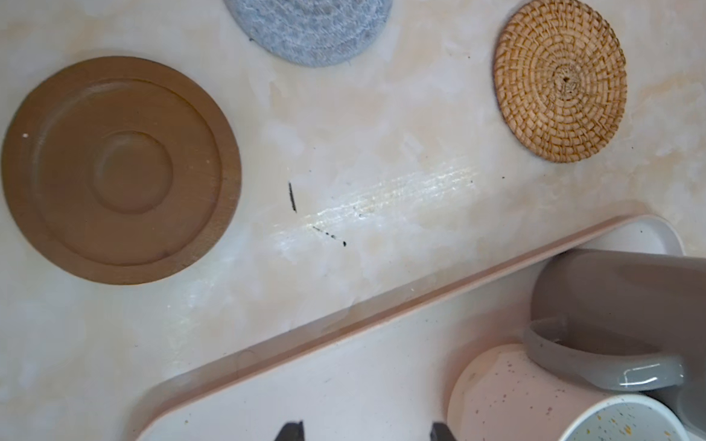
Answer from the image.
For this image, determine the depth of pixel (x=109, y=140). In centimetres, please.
21.0 cm

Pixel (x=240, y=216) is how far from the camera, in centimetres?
23.2 cm

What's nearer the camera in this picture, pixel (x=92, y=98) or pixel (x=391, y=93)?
pixel (x=92, y=98)

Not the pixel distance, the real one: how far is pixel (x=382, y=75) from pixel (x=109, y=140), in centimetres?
15.5 cm

